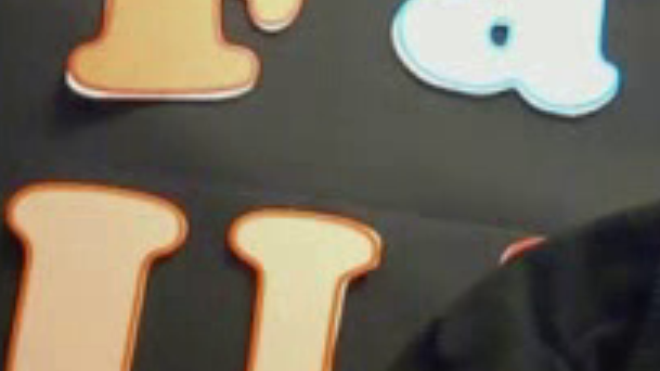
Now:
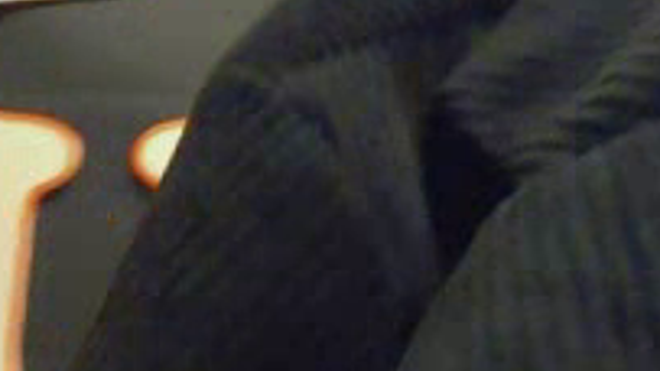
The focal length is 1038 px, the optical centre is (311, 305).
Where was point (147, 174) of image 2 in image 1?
[242, 261]
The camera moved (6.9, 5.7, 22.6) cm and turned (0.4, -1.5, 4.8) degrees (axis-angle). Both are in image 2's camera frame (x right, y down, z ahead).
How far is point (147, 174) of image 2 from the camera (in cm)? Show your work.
In image 1: (242, 261)
Lens distortion: too large to triangulate
Depth: about 71.8 cm
